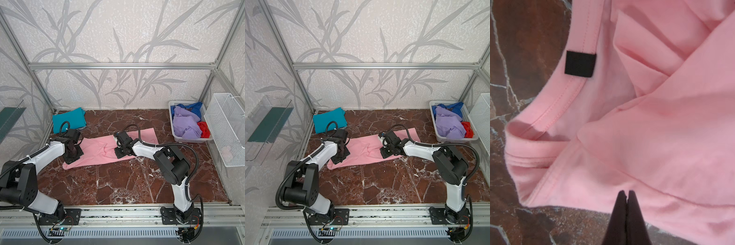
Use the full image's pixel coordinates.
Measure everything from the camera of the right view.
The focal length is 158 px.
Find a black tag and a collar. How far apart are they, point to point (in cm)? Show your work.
Black tag: pixel (580, 64), depth: about 11.4 cm
Collar: pixel (553, 106), depth: about 12.1 cm
Gap in the image plane: about 3.6 cm
Depth gap = 12.1 - 11.4 = 0.7 cm
Straight-line distance = sqrt(gap in the image plane^2 + depth gap^2) = sqrt(3.6^2 + 0.7^2) = 3.7 cm
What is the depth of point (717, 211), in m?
0.120
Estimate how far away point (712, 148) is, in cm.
11.2
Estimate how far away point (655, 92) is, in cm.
10.9
